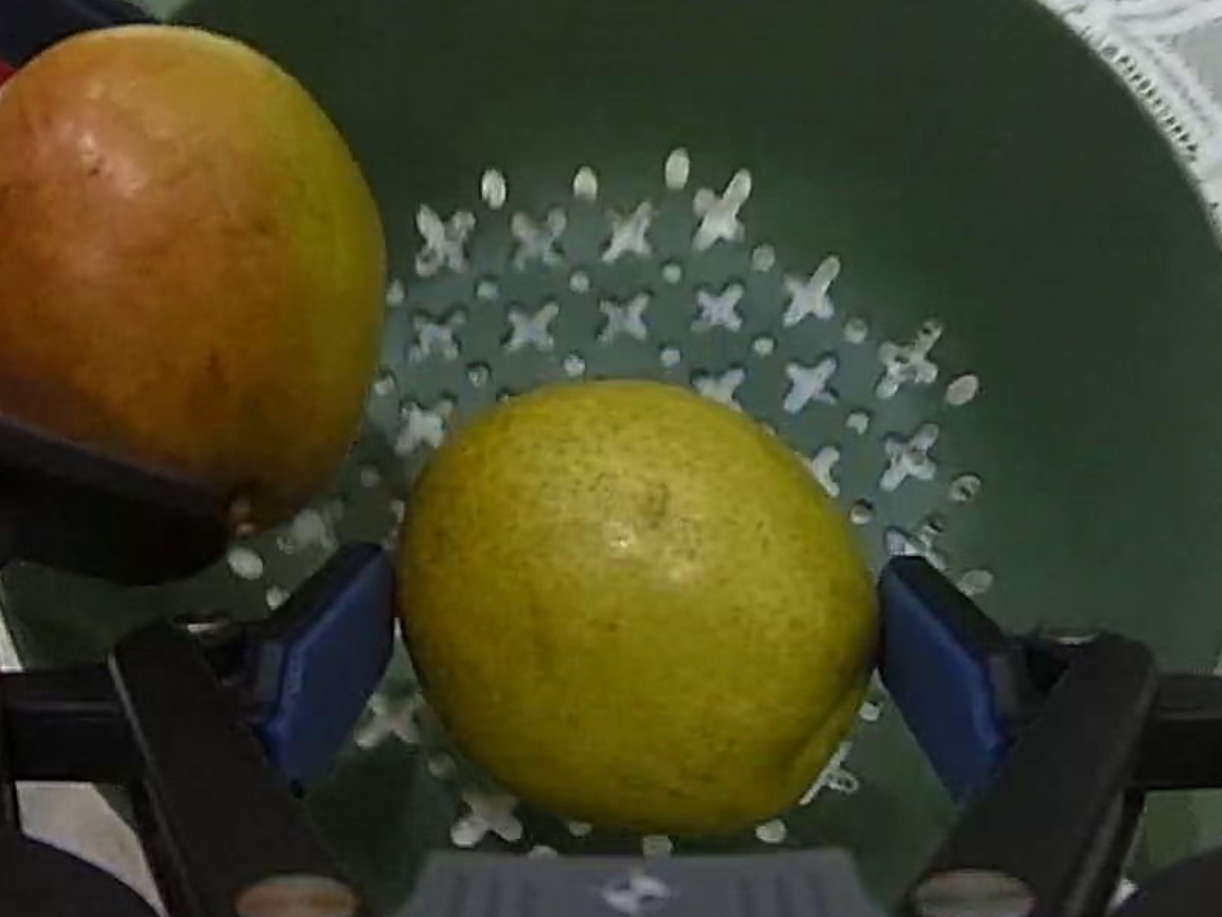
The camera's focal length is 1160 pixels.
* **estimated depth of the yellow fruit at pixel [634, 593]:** 12.1 centimetres
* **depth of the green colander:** 24.9 centimetres
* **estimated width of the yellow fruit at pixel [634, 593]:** 5.9 centimetres
